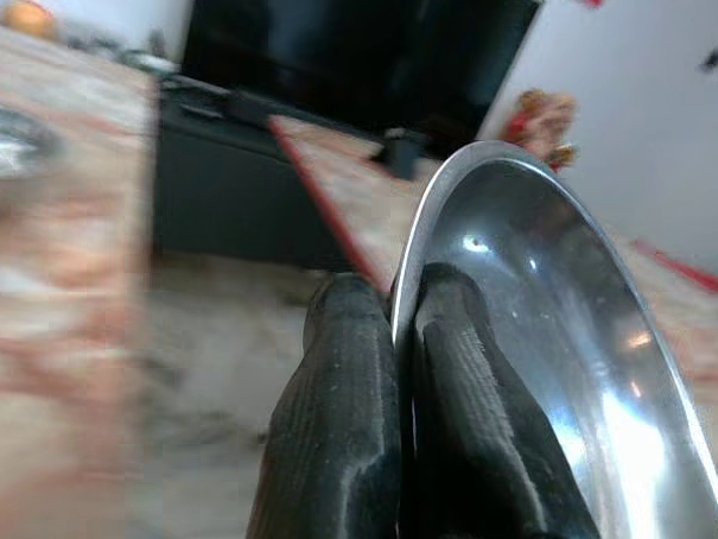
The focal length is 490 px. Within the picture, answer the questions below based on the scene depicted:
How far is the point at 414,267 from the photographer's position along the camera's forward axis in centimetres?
9.3

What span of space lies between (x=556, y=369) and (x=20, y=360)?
0.248 m

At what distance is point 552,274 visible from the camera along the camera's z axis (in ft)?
0.658

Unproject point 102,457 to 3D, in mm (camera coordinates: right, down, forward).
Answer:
(-111, 81, 206)

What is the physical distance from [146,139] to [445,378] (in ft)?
1.915

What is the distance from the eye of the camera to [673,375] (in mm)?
208

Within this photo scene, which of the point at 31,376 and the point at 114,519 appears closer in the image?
the point at 114,519

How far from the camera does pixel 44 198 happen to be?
0.359 meters

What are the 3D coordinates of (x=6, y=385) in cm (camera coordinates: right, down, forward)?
(-16.2, 5.3, 21.9)

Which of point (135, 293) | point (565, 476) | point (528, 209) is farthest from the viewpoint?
point (135, 293)

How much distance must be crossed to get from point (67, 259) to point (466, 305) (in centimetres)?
31.0

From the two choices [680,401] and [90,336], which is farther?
[90,336]

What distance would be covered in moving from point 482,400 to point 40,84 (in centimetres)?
70.9

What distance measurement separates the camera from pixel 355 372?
65mm

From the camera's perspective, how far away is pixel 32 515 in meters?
0.176

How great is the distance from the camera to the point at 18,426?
8.01 inches

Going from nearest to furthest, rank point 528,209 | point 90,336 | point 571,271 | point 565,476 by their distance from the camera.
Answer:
point 565,476 → point 528,209 → point 571,271 → point 90,336

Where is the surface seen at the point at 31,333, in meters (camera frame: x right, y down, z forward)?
(-0.172, 0.033, 0.250)

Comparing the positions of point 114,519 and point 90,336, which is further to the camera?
point 90,336

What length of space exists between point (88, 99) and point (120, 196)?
0.289m

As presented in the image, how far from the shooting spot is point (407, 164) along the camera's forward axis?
834mm

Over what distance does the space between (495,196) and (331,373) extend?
0.117 metres

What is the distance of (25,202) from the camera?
343mm
